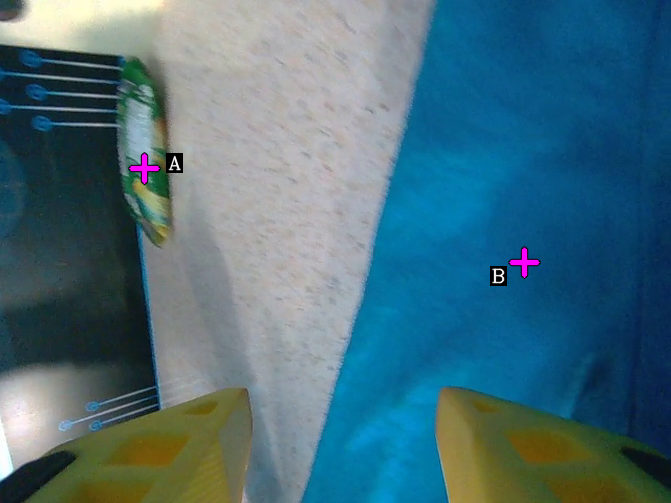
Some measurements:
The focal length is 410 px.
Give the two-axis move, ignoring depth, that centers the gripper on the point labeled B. right by 5.5cm, then up by 1.6cm
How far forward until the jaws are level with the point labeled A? 32.3cm
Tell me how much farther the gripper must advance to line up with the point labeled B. 4.1cm
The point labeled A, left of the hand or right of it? left
